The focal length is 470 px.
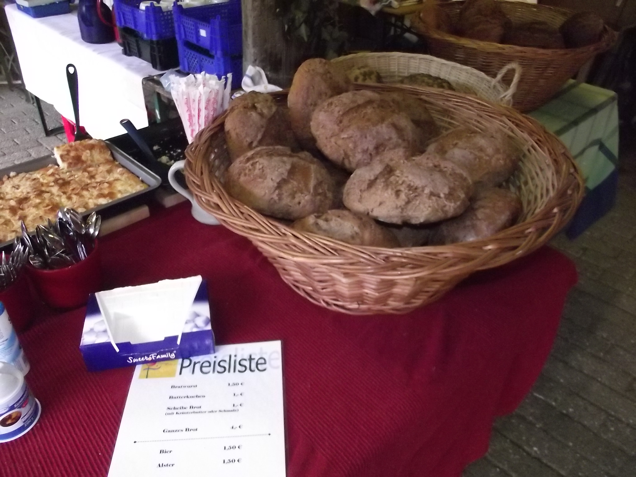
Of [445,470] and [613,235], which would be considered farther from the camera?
[613,235]

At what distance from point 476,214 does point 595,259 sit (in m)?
1.60

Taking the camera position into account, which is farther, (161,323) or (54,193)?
(54,193)

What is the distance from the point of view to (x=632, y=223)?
7.23 ft

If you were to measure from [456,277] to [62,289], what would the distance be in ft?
1.83

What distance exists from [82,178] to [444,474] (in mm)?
868

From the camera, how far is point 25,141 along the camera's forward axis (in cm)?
276

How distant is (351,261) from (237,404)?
23 cm

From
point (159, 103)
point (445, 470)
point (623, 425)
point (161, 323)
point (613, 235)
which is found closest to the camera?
point (161, 323)

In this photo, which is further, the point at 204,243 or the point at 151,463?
the point at 204,243

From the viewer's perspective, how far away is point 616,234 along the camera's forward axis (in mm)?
2119

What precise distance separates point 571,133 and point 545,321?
2.89 feet

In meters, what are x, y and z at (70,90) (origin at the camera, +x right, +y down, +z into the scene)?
(-0.53, -0.32, 1.01)

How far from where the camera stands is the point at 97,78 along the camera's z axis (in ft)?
6.33

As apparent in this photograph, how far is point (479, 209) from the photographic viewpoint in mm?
662

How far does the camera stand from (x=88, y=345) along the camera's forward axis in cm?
59

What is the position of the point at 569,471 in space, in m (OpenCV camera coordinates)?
(0.64, 0.60, 1.20)

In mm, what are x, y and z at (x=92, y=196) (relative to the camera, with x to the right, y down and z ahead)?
(-432, -81, 898)

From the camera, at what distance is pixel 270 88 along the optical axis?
1131 millimetres

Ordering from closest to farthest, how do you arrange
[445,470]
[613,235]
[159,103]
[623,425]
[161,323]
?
[161,323], [445,470], [623,425], [159,103], [613,235]

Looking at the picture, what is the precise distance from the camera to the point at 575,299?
1.73 metres

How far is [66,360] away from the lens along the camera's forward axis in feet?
2.10

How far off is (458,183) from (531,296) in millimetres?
279
